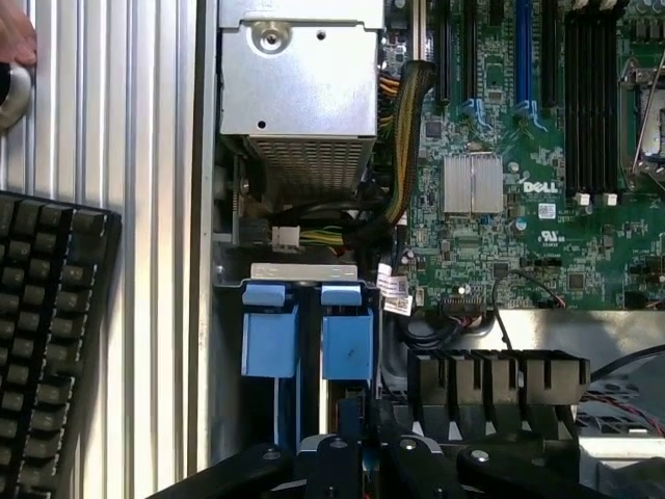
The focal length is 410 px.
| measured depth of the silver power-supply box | 16.1cm |
